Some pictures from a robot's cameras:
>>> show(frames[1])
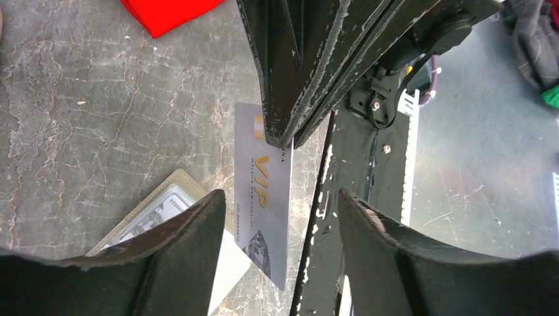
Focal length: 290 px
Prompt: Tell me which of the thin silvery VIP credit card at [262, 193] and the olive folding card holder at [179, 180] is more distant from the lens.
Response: olive folding card holder

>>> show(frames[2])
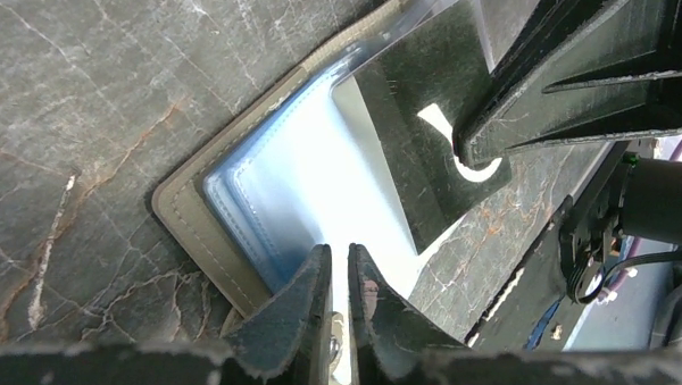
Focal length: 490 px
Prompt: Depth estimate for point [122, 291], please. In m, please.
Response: 0.12

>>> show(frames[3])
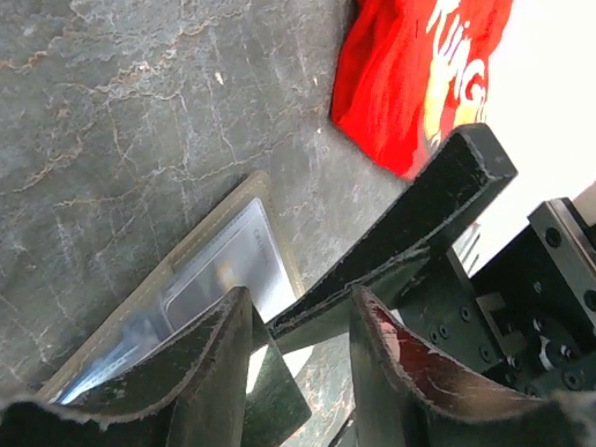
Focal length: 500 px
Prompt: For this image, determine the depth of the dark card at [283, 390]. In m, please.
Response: 0.19

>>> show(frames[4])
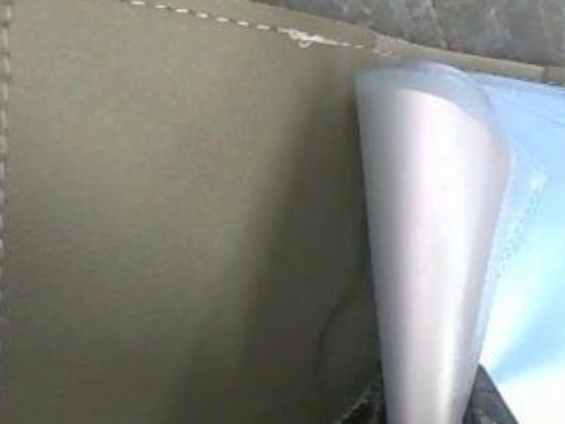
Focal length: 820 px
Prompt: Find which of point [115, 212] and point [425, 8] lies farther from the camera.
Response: point [425, 8]

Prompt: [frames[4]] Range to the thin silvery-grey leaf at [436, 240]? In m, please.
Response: 0.11

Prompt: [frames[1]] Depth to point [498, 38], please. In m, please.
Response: 0.53

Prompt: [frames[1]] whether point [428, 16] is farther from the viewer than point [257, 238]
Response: Yes.

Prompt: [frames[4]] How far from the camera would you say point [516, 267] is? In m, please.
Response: 0.15

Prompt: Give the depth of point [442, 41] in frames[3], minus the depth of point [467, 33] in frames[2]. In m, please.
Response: 0.23

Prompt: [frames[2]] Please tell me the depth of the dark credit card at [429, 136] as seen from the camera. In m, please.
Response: 0.17

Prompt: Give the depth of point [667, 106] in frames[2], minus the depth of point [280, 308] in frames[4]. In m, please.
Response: 0.04

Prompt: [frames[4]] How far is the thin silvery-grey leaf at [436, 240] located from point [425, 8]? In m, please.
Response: 0.05

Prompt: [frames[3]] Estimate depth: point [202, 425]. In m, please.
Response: 0.08

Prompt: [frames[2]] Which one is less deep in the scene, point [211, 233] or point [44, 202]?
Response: point [44, 202]

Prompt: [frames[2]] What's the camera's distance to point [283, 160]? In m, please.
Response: 0.14

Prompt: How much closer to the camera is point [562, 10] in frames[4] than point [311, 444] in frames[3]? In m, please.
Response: 0.12

